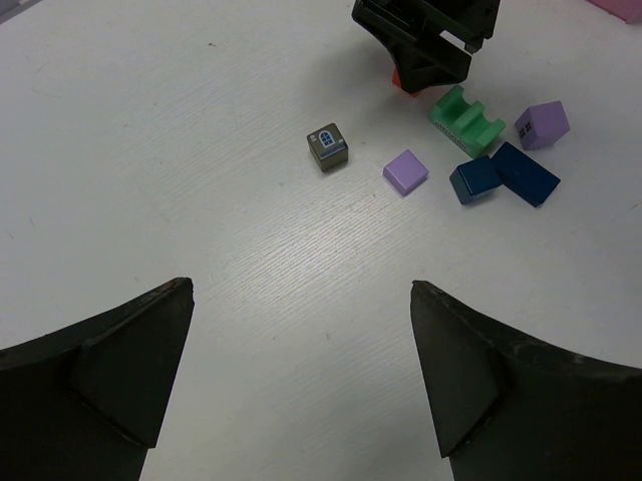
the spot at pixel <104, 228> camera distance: 0.39 m.
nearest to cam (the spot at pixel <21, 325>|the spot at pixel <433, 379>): The spot at pixel <433, 379>.
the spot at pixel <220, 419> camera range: 0.35 m.
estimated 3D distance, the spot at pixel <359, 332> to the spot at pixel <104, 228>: 0.27 m.
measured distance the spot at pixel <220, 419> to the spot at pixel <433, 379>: 0.28 m.
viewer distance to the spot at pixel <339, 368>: 0.35 m.
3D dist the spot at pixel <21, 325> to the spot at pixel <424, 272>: 0.39 m.
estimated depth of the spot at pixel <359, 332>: 0.35 m.
